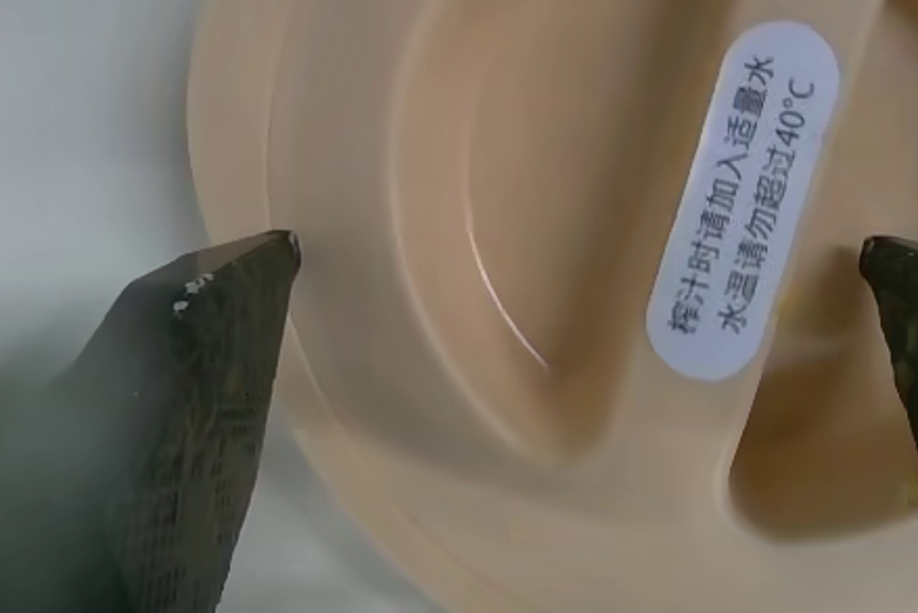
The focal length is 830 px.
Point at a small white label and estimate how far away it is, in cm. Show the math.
Position in the image: (726, 256)
Edge pixels: (690, 374), (797, 24)
Size in pixels = √((797 − 690)² + (374 − 24)²) = 366 px
Real size ≈ 3.8 cm
Distance = focal length × real size / size in pixels = 830 × 3.8 / 366 = 8.6 cm
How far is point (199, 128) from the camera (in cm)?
10.3
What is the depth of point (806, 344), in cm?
10.2
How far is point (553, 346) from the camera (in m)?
0.104
